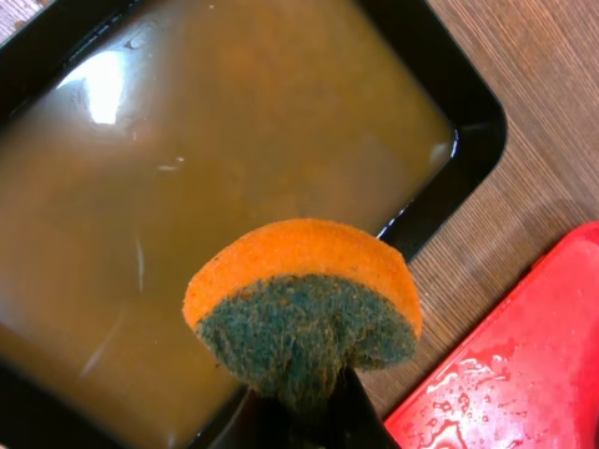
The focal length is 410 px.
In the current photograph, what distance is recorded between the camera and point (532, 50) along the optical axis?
25.8 centimetres

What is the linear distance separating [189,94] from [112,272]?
0.317 feet

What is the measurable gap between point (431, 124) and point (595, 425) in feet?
0.889

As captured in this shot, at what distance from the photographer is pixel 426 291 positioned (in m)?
0.256

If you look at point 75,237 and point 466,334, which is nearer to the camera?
point 75,237

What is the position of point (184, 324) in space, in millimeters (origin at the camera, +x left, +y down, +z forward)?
(61, 53, 215)

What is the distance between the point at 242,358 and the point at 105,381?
167 millimetres

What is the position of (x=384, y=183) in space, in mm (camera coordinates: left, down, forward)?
(-50, -24, 235)

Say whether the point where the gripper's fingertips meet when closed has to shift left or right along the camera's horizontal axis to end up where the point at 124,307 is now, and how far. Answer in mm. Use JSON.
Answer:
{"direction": "left", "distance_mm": 90}

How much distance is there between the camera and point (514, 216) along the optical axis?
0.877 ft

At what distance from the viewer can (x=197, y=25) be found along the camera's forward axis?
20.2 cm

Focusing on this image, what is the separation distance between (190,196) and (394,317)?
0.504ft

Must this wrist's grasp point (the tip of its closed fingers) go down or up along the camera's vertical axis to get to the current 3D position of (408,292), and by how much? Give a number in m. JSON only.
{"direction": "up", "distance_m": 0.020}

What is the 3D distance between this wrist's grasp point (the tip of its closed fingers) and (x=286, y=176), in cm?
13.9

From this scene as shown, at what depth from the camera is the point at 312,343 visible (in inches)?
2.87

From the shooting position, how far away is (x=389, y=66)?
227mm

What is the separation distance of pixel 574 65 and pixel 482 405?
0.241m

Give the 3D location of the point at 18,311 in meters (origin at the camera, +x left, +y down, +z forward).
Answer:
(0.134, 0.041, 0.194)

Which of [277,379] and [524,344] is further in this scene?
[524,344]

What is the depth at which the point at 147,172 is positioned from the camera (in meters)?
0.203

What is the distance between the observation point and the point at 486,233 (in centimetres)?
26.3

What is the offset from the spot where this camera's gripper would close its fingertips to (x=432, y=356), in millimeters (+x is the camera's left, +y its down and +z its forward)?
(-86, 52, 167)

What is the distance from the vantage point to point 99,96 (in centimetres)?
19.3

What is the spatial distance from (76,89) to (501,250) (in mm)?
264

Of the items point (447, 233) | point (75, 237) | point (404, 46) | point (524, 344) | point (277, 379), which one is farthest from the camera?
point (524, 344)

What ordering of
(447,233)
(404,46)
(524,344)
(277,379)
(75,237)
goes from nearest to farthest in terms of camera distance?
(277,379) → (75,237) → (404,46) → (447,233) → (524,344)

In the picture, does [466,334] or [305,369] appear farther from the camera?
[466,334]
